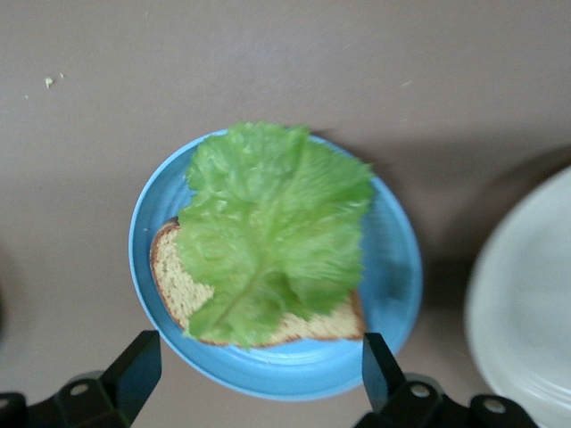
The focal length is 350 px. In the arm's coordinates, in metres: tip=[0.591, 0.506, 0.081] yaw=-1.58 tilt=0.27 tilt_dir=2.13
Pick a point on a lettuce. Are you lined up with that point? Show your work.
Lettuce: pixel (272, 223)
Going straight down, the gripper lands at: (286, 295)
Offset right in the picture ≈ -0.006 m
Offset up in the picture ≈ 0.045 m
Picture right, in the arm's axes = (cos(yaw), sin(yaw)) = (cos(-1.58), sin(-1.58)) = (-0.009, -1.000)
Picture up, in the arm's axes = (-sin(yaw), cos(yaw)) = (1.000, -0.009)
Move = offset right × picture right + offset up × picture up = -0.006 × (-0.009, -1.000) + 0.045 × (1.000, -0.009) = (0.045, 0.006) m
New position = tip + move = (0.591, 0.506) + (0.045, 0.006) = (0.636, 0.512) m
Length of the move = √(0.045² + 0.006²) = 0.045 m
Lined up (within 0.02 m)? 0.045 ≥ 0.02, so no
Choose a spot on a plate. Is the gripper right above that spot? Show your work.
Plate: pixel (392, 294)
Going straight down, the gripper lands at: (286, 295)
Offset right in the picture ≈ 0.063 m
Offset up in the picture ≈ -0.004 m
Picture right, in the arm's axes = (cos(yaw), sin(yaw)) = (cos(-1.58), sin(-1.58)) = (-0.009, -1.000)
Picture up, in the arm's axes = (-sin(yaw), cos(yaw)) = (1.000, -0.009)
Move = offset right × picture right + offset up × picture up = 0.063 × (-0.009, -1.000) + (-0.004) × (1.000, -0.009) = (-0.005, -0.063) m
New position = tip + move = (0.591, 0.506) + (-0.005, -0.063) = (0.586, 0.443) m
Length of the move = √((-0.005)² + (-0.063)²) = 0.063 m
Lined up (within 0.02 m)? 0.063 ≥ 0.02, so no
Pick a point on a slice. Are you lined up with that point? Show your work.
Slice: pixel (180, 286)
Going straight down, the gripper lands at: (286, 295)
Offset right in the picture ≈ -0.073 m
Offset up in the picture ≈ -0.004 m
Picture right, in the arm's axes = (cos(yaw), sin(yaw)) = (cos(-1.58), sin(-1.58)) = (-0.009, -1.000)
Picture up, in the arm's axes = (-sin(yaw), cos(yaw)) = (1.000, -0.009)
Move = offset right × picture right + offset up × picture up = -0.073 × (-0.009, -1.000) + (-0.004) × (1.000, -0.009) = (-0.003, 0.073) m
New position = tip + move = (0.591, 0.506) + (-0.003, 0.073) = (0.588, 0.579) m
Length of the move = √((-0.003)² + 0.073²) = 0.073 m
Lined up (within 0.02 m)? 0.073 ≥ 0.02, so no
